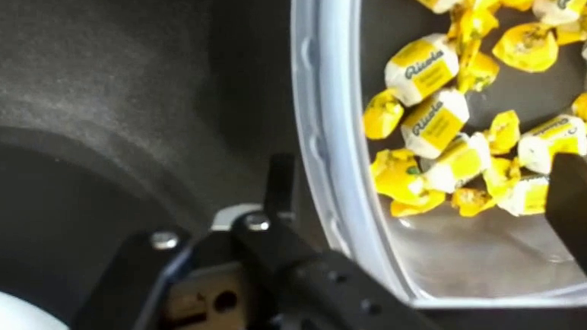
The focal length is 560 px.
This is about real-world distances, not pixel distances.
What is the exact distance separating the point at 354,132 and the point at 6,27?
124 mm

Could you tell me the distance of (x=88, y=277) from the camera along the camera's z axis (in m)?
0.219

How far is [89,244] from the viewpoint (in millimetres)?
214

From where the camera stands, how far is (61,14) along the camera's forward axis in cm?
19.0

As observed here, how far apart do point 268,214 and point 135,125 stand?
0.095 metres

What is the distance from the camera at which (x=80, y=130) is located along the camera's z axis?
0.200 m

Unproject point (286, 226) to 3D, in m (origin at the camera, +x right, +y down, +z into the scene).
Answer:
(-0.001, 0.013, 0.122)

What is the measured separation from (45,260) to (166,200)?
49 mm

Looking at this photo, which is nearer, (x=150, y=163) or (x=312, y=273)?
(x=312, y=273)

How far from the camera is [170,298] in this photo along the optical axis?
10.7cm

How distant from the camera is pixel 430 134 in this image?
0.672 feet

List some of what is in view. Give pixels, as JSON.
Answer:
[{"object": "clear squarish plastic container", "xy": [323, 46]}]

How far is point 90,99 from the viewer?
0.648 feet

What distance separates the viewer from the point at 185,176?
211 millimetres

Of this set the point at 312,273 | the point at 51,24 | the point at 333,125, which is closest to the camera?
the point at 312,273

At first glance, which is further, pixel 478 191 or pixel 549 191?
pixel 478 191

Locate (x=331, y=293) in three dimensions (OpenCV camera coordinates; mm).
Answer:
(6, 21, 91)

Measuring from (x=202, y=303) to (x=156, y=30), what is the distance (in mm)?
112
